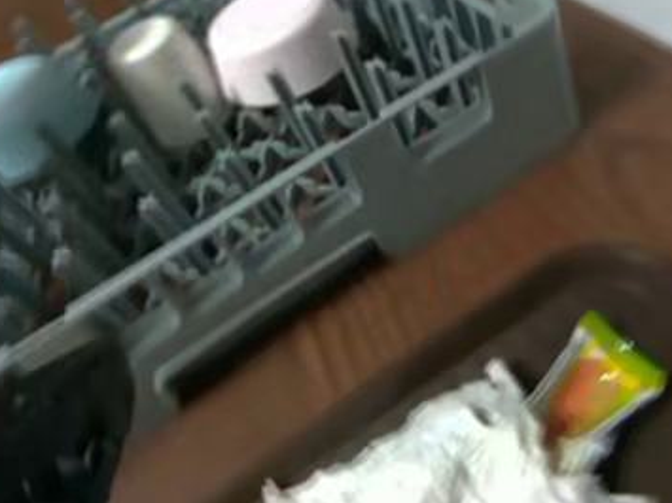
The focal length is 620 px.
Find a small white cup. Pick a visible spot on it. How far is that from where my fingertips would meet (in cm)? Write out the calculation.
Where the fingertips would meet: at (421, 389), depth ≈ 9.5 cm
Small white cup: at (273, 31), depth ≈ 44.5 cm
Ahead = object depth - fingertip depth = 44.5 - 9.5 = 35.0 cm
Right of the fingertips ≈ -10.8 cm
Down from the fingertips ≈ -13.1 cm
Straight-line distance = √(ahead² + right² + down²) = √(35.0² + (-10.8)² + (-13.1)²) = 38.9 cm
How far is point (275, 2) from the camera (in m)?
0.472
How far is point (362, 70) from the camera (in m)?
0.438
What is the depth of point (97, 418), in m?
0.089
